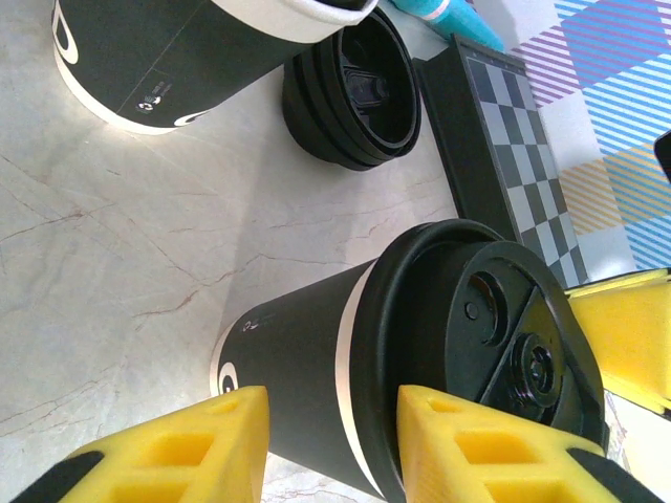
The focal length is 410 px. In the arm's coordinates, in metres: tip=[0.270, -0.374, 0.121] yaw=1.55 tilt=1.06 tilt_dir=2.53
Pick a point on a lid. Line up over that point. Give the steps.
Lid: pixel (493, 335)
Where the gripper would land: (333, 408)
Error right in the image ~ 0.037 m
Error up in the image ~ 0.017 m
Image right, in the arm's axes = (cos(yaw), sin(yaw)) = (cos(1.55), sin(1.55)) = (0.021, 1.000)
Image up, in the arm's axes = (-sin(yaw), cos(yaw)) = (-1.000, 0.021)
Move = error right * image right + error up * image up = 0.037 * (0.021, 1.000) + 0.017 * (-1.000, 0.021) = (-0.016, 0.037) m
Goal = tip + move = (0.270, -0.374) + (-0.016, 0.037) = (0.254, -0.337) m
Distance to move = sqrt((-0.016)**2 + 0.037**2) = 0.040 m
Lined up already (within 0.02 m)? 0.040 >= 0.02, so no
